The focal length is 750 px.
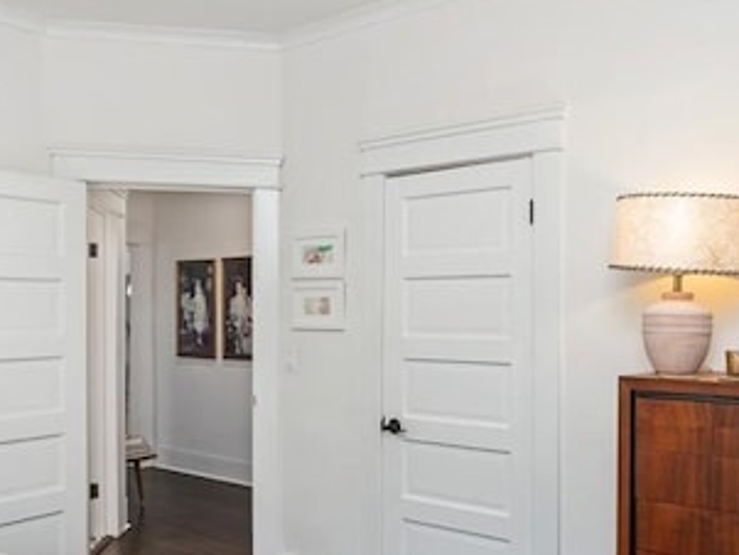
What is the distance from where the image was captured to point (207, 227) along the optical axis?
21.5ft

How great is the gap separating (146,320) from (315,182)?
12.7 ft

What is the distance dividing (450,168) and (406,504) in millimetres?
1475

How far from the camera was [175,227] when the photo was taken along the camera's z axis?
6817mm

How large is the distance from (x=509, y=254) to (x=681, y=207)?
0.87 m

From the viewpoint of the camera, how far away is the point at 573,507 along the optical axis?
267 centimetres

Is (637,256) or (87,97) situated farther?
(87,97)

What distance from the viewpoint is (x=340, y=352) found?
3555 mm

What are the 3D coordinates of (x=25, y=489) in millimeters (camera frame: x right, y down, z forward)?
(-1523, 964, 3508)

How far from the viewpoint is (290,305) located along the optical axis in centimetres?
378

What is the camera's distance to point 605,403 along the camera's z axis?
2.61m

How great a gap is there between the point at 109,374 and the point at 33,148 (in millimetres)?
1484

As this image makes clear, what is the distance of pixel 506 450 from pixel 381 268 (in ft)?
3.26

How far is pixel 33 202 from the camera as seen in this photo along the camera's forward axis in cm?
361

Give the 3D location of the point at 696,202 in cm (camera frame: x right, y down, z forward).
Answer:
(98, -22, 215)

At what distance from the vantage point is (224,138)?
389cm

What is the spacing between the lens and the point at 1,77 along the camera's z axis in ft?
12.3

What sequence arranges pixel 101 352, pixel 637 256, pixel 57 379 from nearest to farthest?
pixel 637 256 < pixel 57 379 < pixel 101 352

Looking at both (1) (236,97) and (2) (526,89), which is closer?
(2) (526,89)

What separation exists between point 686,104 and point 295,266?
6.52 feet

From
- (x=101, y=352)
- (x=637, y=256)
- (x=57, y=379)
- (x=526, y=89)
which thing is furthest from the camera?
(x=101, y=352)

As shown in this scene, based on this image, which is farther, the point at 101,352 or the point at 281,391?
the point at 101,352

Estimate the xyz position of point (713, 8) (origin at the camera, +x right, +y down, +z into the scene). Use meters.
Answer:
(1.16, -0.90, 2.47)
